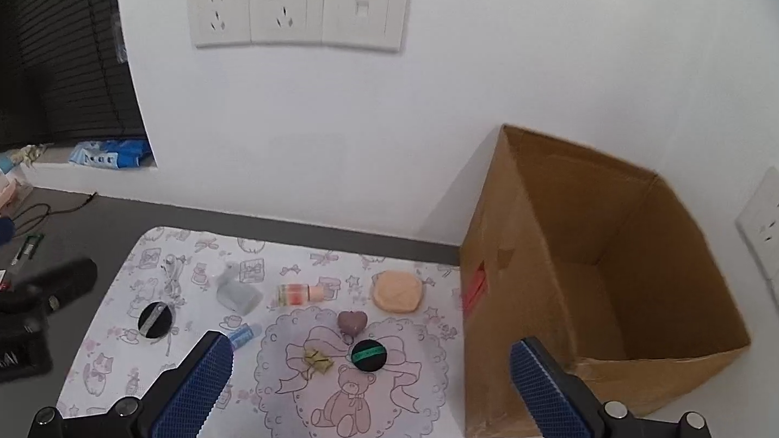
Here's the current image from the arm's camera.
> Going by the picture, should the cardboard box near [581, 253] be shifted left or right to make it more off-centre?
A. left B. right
B. right
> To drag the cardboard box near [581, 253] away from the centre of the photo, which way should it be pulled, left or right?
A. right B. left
A. right
